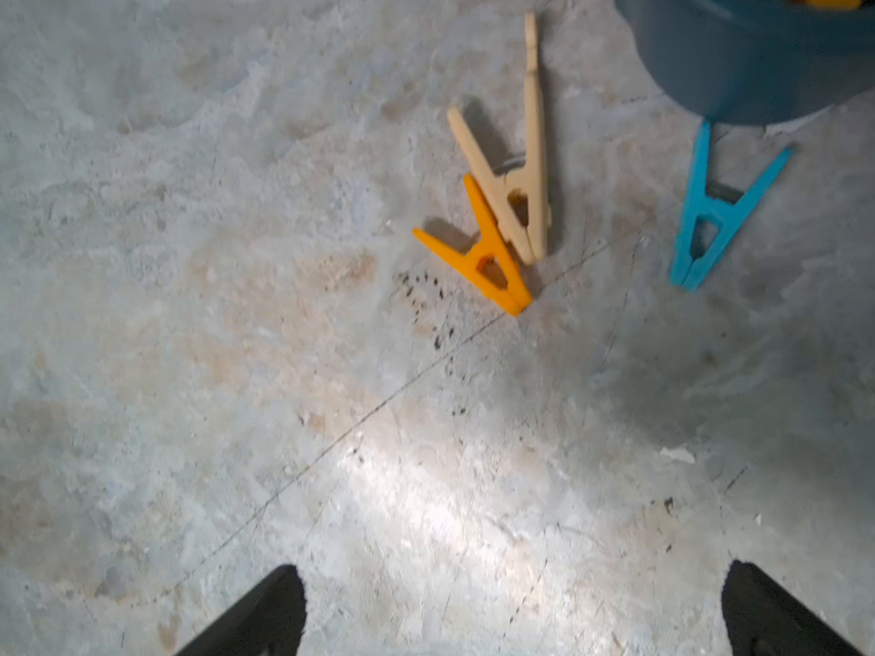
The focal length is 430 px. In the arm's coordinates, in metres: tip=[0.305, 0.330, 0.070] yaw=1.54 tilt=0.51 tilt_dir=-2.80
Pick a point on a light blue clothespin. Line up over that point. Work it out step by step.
Light blue clothespin: pixel (703, 208)
Where the gripper would land: (536, 497)
Error right in the image ≈ 0.054 m
Error up in the image ≈ 0.094 m
Image right, in the arm's axes = (cos(yaw), sin(yaw)) = (cos(1.54), sin(1.54)) = (0.031, 1.000)
Image up, in the arm's axes = (-sin(yaw), cos(yaw)) = (-1.000, 0.031)
Move = error right * image right + error up * image up = 0.054 * (0.031, 1.000) + 0.094 * (-1.000, 0.031) = (-0.092, 0.057) m
Target = tip + move = (0.305, 0.330) + (-0.092, 0.057) = (0.213, 0.387) m
Distance to move = sqrt((-0.092)^2 + 0.057^2) = 0.108 m
Lined up to begin with (within 0.02 m)? 0.108 >= 0.02, so no
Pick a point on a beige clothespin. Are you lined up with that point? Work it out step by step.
Beige clothespin: pixel (522, 184)
Where the gripper would land: (536, 497)
Error right in the image ≈ -0.004 m
Error up in the image ≈ 0.103 m
Image right, in the arm's axes = (cos(yaw), sin(yaw)) = (cos(1.54), sin(1.54)) = (0.031, 1.000)
Image up, in the arm's axes = (-sin(yaw), cos(yaw)) = (-1.000, 0.031)
Move = error right * image right + error up * image up = -0.004 * (0.031, 1.000) + 0.103 * (-1.000, 0.031) = (-0.103, -0.001) m
Target = tip + move = (0.305, 0.330) + (-0.103, -0.001) = (0.202, 0.329) m
Distance to move = sqrt((-0.103)^2 + (-0.001)^2) = 0.103 m
Lined up (within 0.02 m)? 0.103 >= 0.02, so no
